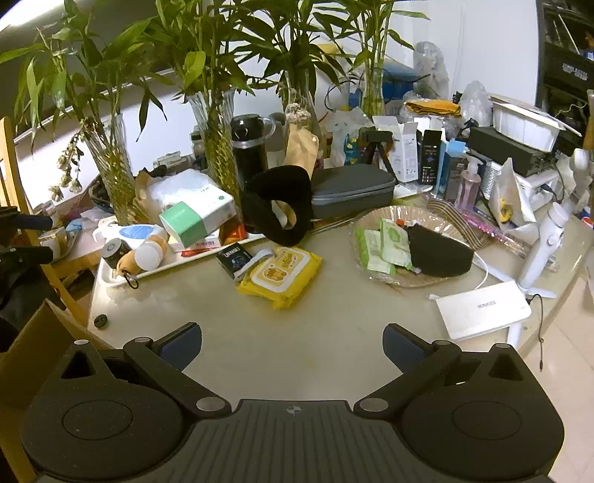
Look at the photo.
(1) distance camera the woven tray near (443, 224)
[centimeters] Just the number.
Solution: 51.9
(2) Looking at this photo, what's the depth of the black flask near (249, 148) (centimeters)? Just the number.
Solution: 47.4
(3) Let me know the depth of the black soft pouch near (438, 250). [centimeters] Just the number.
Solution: 42.4
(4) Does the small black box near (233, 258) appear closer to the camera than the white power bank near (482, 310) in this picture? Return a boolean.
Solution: False
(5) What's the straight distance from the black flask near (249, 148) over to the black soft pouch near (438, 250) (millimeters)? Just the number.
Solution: 377
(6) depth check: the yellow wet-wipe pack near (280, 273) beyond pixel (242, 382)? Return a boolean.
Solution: True
